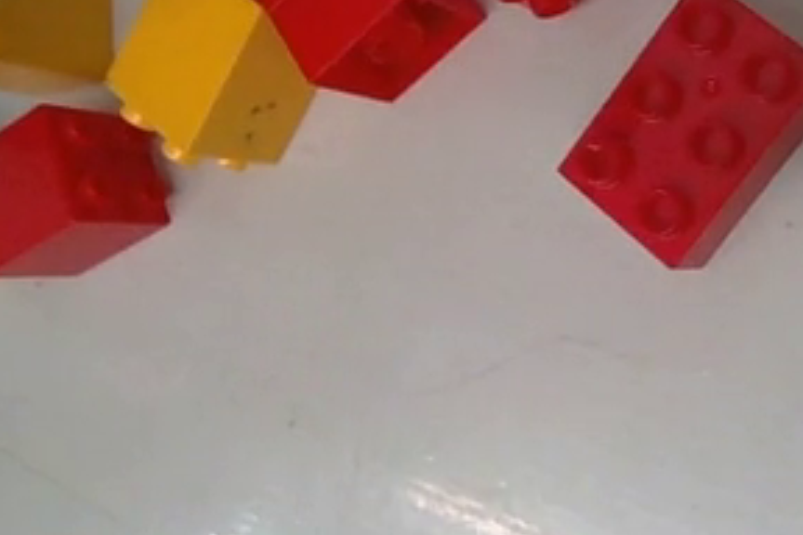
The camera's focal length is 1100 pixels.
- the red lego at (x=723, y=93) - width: 4.7 centimeters
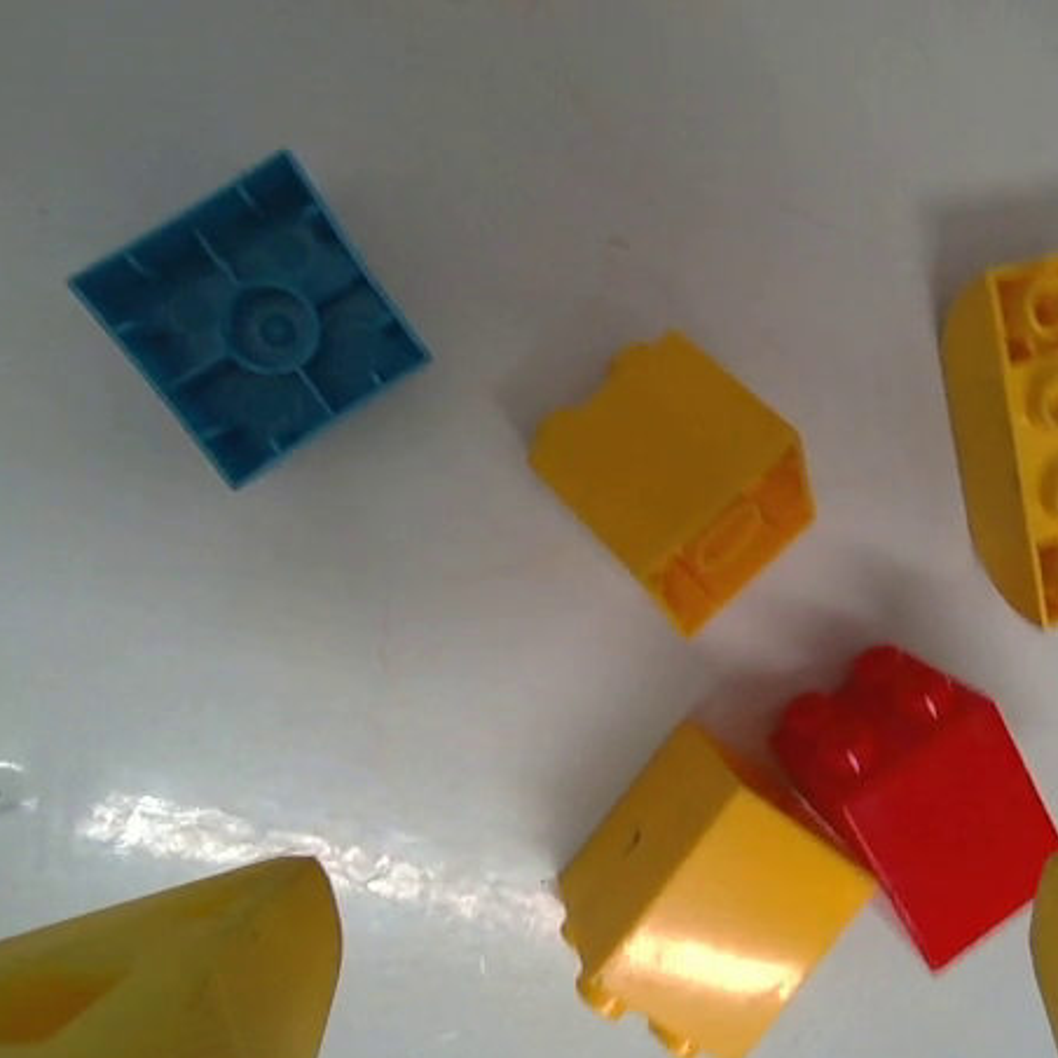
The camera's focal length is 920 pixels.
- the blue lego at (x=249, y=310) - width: 3.2 centimeters
